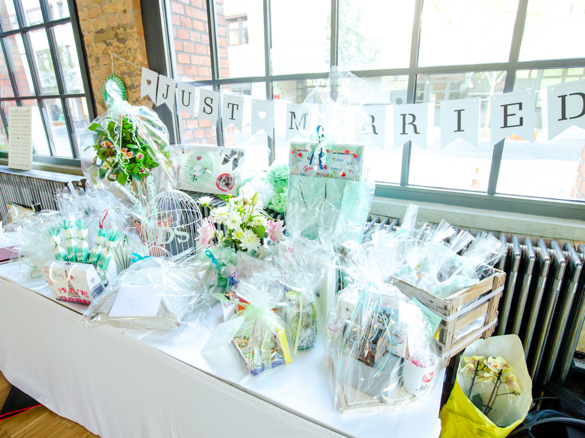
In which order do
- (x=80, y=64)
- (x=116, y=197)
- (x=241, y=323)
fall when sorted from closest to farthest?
(x=241, y=323) < (x=116, y=197) < (x=80, y=64)

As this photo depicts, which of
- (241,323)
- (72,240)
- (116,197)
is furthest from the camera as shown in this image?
(116,197)

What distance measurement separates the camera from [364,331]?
0.79m

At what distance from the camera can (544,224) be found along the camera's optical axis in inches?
51.5

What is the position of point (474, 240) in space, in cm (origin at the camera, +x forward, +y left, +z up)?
(118, -67, -8)

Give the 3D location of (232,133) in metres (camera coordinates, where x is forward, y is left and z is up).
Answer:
(2.14, 0.41, 0.58)

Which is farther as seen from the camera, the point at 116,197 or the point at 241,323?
the point at 116,197

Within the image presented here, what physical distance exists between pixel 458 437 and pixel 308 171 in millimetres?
1026

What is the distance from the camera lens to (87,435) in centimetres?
135

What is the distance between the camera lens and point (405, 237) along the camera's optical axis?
1.11 m

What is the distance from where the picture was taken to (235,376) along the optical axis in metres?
0.86

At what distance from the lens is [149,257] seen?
1192mm

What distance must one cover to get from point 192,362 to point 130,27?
2119 mm

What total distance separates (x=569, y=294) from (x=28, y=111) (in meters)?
3.85

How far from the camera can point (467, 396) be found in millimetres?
1057

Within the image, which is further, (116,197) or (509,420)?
(116,197)

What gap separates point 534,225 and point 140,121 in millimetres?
1753

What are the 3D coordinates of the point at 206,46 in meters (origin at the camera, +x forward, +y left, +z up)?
(2.11, 0.57, 1.15)

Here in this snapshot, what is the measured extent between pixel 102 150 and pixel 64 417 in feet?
3.95

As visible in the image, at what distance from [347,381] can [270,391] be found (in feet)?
0.66

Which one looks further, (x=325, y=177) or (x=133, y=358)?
(x=325, y=177)

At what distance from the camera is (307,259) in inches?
39.4

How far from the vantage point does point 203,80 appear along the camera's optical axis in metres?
2.03
